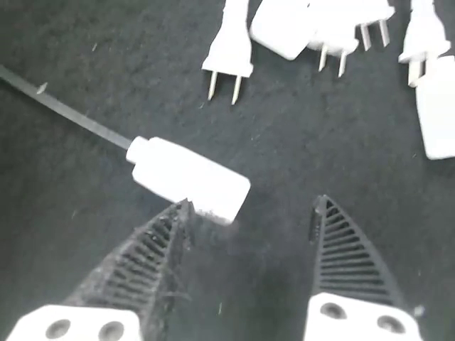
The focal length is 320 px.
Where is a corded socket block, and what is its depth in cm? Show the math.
Location: (188, 178)
Opposite edges: (173, 202), (197, 153)
Size in the image = √((197 − 173)² + (202 − 153)²) = 55 px
Actual size ≈ 2.5 cm
Distance = focal length × actual size / size in the image = 320 × 2.5 / 55 = 14.5 cm
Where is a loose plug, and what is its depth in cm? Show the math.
Location: (229, 53)
Opposite edges: (211, 43), (250, 58)
Size in the image = √((250 − 211)² + (58 − 43)²) = 42 px
Actual size ≈ 2.1 cm
Distance = focal length × actual size / size in the image = 320 × 2.1 / 42 = 16.0 cm
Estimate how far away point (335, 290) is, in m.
0.086
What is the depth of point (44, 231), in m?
0.157
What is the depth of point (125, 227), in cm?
16.2
